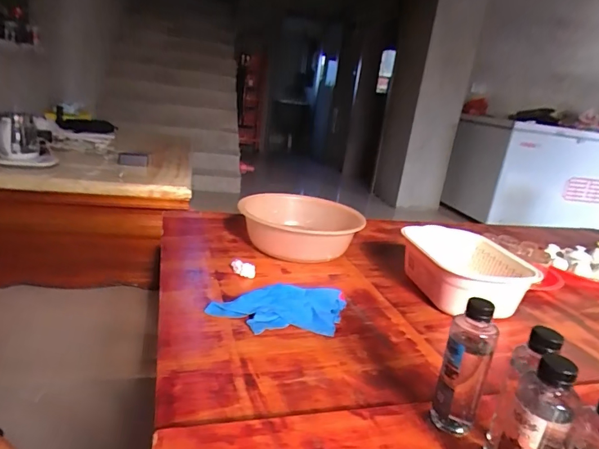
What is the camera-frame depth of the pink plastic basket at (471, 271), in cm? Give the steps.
Edges: (400, 230), (520, 302)
True size across the view ≈ 32.0 cm
Size in the image = √((520 − 400)² + (302 − 230)²) = 140 px
Focal length ≈ 420 px
Depth = focal length × true size ÷ size in the image = 420 × 32.0 ÷ 140 = 96.0 cm
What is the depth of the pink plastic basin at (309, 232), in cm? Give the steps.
Edges: (237, 208), (366, 221)
True size across the view ≈ 34.4 cm
Size in the image = √((366 − 237)² + (221 − 208)²) = 130 px
Depth = focal length × true size ÷ size in the image = 420 × 34.4 ÷ 130 = 111.1 cm
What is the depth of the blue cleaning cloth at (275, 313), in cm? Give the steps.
Edges: (205, 307), (342, 311)
True size across the view ≈ 25.3 cm
Size in the image = √((342 − 205)² + (311 − 307)²) = 137 px
Depth = focal length × true size ÷ size in the image = 420 × 25.3 ÷ 137 = 77.6 cm
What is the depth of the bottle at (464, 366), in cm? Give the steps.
Edges: (482, 298), (448, 433)
True size across the view ≈ 17.3 cm
Size in the image = √((482 − 448)² + (433 − 298)²) = 139 px
Depth = focal length × true size ÷ size in the image = 420 × 17.3 ÷ 139 = 52.3 cm
